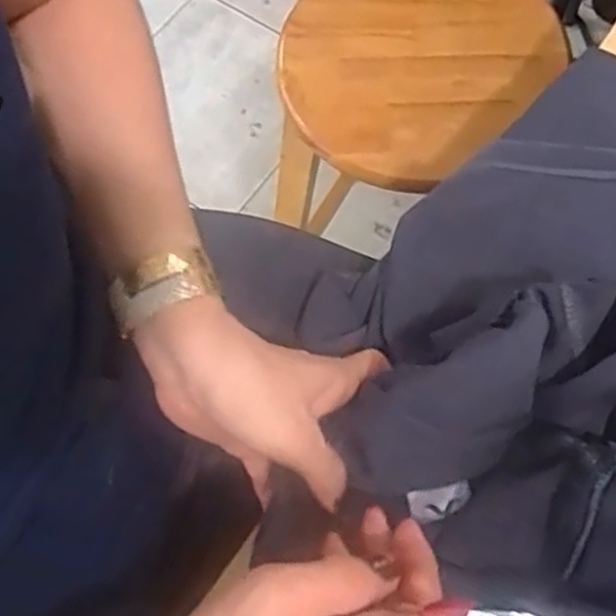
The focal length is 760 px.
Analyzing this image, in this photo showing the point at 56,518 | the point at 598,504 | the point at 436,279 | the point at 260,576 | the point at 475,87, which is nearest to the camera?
the point at 260,576

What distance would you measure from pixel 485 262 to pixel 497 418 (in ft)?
0.442

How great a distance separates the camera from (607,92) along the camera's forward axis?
19.52 inches

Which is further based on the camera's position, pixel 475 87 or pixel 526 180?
pixel 475 87

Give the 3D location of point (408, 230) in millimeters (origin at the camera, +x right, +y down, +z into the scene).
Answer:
(63, -48, 466)

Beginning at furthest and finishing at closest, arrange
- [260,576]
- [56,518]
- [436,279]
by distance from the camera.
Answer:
[436,279] → [56,518] → [260,576]

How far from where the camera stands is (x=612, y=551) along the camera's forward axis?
30.2 centimetres

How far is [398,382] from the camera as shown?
0.351 m

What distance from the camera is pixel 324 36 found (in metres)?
0.734

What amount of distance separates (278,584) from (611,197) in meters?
0.307

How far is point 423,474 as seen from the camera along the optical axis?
36.9cm

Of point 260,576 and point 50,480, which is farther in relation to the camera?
point 50,480

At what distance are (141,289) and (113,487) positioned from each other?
0.102 meters

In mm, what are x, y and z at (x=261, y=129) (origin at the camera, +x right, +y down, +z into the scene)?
(-88, -339, 1413)

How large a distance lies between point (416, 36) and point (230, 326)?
481 mm

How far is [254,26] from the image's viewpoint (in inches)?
57.79

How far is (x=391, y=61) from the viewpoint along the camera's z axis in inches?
28.21

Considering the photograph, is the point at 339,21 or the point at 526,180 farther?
the point at 339,21

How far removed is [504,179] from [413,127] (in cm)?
24.3

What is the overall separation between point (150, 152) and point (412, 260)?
0.176m

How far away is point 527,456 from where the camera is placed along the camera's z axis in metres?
0.364

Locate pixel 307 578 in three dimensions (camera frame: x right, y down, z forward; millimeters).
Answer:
(0, 97, 287)

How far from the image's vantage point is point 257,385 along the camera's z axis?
342 mm
